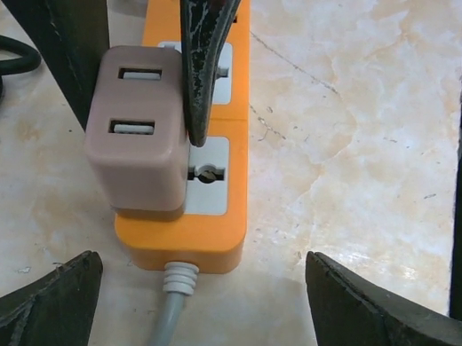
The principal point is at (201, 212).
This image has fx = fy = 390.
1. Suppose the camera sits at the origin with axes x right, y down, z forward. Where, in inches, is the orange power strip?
(0.0, 0.4, 5.3)
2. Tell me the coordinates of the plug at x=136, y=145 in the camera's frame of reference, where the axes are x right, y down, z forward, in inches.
(-0.7, -0.7, 4.0)
